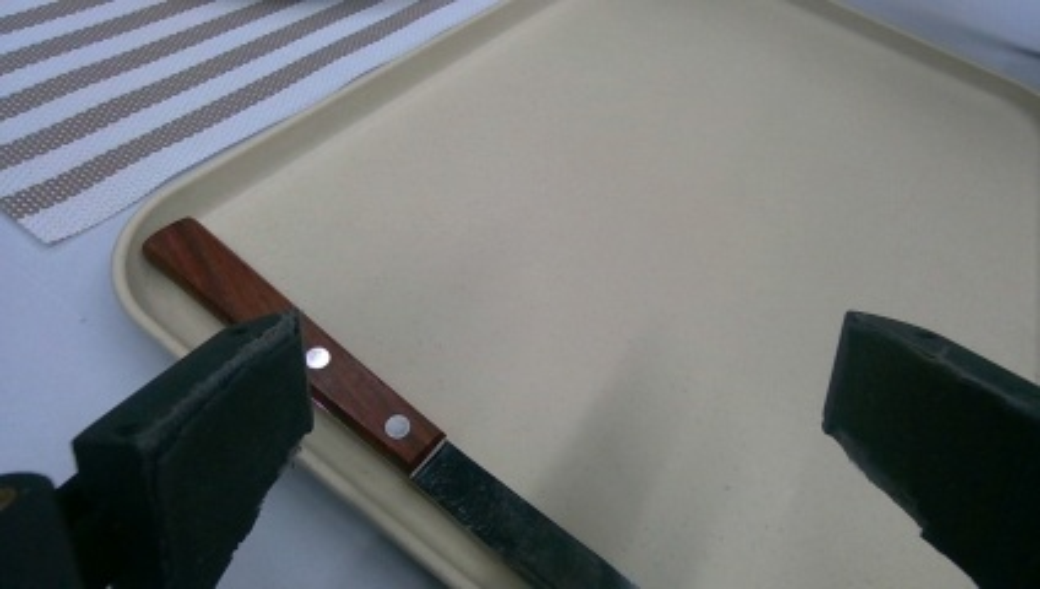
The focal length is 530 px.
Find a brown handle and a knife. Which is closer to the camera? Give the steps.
Brown handle: pixel (185, 251), depth ≈ 14.5 cm
Knife: pixel (543, 553), depth ≈ 12.3 cm
Depths: 12.3 < 14.5
Closer to the camera: knife
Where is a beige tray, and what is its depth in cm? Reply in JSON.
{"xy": [582, 217], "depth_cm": 19.5}
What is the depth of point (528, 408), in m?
0.15
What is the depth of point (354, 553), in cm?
12.3
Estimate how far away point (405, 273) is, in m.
0.17
